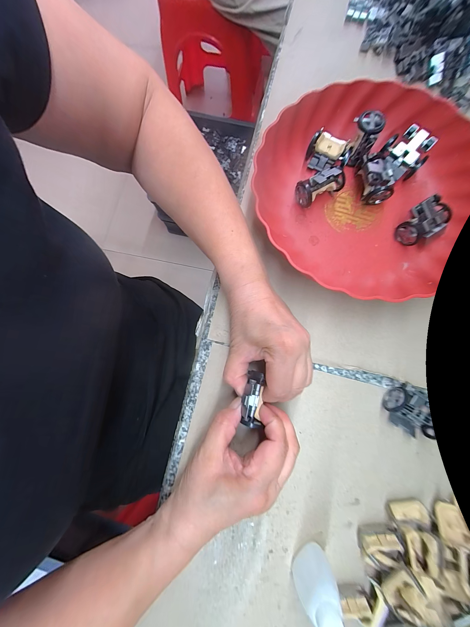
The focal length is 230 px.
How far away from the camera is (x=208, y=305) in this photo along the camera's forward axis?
0.268m

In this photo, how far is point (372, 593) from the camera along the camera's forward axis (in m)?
0.210

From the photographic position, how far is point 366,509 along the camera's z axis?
0.227 metres

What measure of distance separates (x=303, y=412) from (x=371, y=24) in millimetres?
529

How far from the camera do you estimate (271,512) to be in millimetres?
224

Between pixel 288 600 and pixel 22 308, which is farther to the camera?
pixel 288 600

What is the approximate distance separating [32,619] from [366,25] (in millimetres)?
723

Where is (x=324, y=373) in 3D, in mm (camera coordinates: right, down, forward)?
(96, 64, 249)

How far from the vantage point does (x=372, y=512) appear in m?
0.226

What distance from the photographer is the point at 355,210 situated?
0.925 feet

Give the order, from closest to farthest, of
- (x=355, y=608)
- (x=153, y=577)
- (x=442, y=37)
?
(x=153, y=577)
(x=355, y=608)
(x=442, y=37)

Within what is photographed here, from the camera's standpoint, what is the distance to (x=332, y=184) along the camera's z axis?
0.872 ft

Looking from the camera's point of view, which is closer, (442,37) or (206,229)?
(206,229)

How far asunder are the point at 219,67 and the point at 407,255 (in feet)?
5.036

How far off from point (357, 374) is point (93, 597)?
283mm

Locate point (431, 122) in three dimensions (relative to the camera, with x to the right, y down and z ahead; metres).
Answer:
(0.221, -0.216, 0.263)

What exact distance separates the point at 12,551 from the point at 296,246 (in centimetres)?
31.8

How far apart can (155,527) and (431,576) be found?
23.9 cm

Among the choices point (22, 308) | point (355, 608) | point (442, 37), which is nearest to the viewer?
point (22, 308)

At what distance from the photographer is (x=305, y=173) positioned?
11.61 inches

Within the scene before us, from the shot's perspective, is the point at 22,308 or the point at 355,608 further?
the point at 355,608

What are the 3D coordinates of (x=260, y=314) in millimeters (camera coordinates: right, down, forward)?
(22, 1, 200)

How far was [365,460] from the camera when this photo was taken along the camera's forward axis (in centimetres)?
23.4
